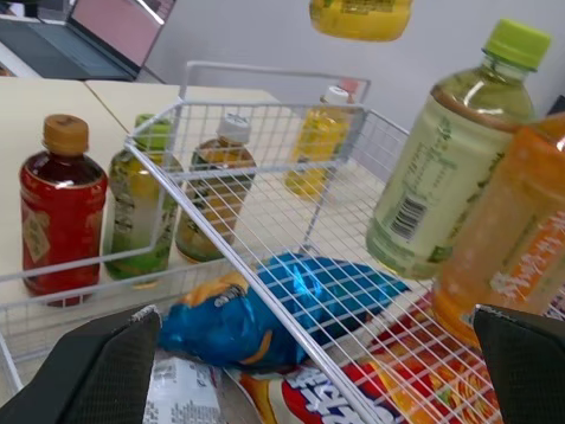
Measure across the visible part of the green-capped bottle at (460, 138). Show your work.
Actual size ≈ 16.0 cm
Endpoints: (384, 264), (528, 27)
Size in pixels = sqrt((528 - 384)^2 + (264 - 27)^2) = 277 px
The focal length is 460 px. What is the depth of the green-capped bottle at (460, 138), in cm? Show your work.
Distance from the camera = focal length * actual size / size in pixels = 460 * 16.0 / 277 = 26.6 cm
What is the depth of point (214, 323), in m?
0.333
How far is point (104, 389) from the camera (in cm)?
7.2
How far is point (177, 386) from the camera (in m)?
0.320
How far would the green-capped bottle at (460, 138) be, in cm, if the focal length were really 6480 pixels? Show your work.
Distance from the camera = focal length * actual size / size in pixels = 6480 * 16.0 / 277 = 374.3 cm
